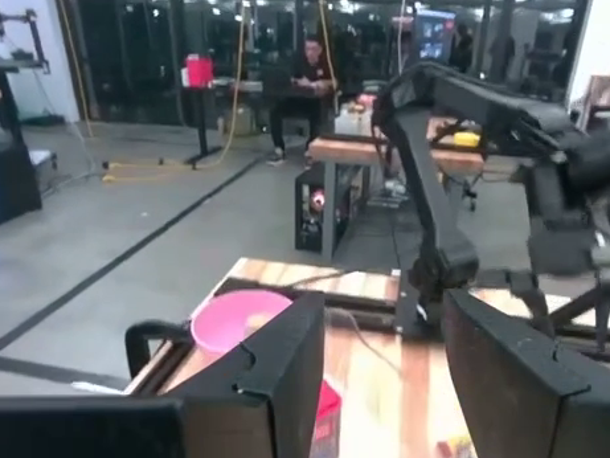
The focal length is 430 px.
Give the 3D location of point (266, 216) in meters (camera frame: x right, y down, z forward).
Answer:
(-0.295, -0.099, 3.483)

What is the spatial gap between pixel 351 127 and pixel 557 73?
11.429 feet

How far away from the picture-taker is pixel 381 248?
2376 millimetres

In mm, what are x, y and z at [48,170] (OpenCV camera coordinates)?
(-2438, -562, 4359)

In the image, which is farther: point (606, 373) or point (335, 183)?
point (335, 183)

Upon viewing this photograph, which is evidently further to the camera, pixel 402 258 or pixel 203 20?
pixel 203 20

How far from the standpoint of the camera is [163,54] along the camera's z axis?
531.3cm

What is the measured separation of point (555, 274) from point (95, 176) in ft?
15.332

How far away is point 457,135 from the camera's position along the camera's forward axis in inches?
80.46

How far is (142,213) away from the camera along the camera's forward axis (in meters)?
3.588

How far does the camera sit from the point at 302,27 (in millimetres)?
4735

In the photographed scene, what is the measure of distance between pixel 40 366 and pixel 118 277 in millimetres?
773

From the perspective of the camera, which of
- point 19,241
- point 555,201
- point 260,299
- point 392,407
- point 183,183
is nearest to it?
point 555,201

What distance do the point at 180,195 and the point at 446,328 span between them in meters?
4.045

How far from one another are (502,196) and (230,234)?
2.498 metres

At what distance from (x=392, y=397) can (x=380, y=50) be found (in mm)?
4601

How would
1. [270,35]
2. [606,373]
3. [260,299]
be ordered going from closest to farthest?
[606,373], [260,299], [270,35]

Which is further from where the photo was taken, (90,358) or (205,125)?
(205,125)

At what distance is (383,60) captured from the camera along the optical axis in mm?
4596

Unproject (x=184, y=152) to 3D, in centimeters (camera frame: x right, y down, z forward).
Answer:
(-140.1, -89.6, 523.8)

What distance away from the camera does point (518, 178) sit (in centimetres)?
48.4

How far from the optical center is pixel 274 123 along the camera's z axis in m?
4.776

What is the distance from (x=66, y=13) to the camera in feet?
17.373
